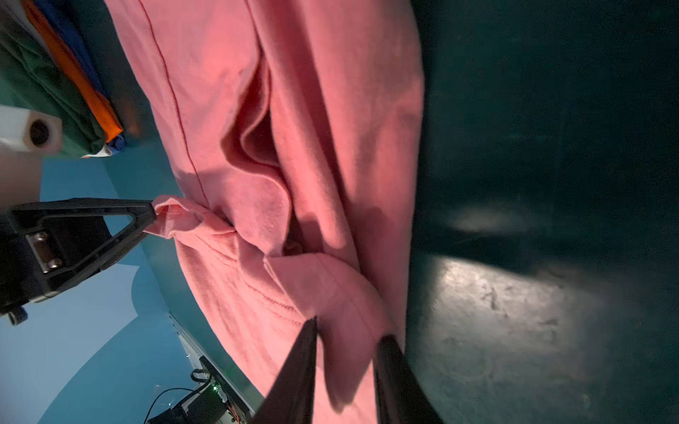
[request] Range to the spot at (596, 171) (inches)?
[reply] Close to 2.5 in.
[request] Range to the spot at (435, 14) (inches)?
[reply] Close to 2.9 in.
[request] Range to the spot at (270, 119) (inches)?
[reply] Close to 4.4 in.
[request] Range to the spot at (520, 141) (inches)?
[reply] Close to 2.8 in.
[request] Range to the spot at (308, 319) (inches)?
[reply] Close to 3.5 in.
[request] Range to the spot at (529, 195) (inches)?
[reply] Close to 2.9 in.
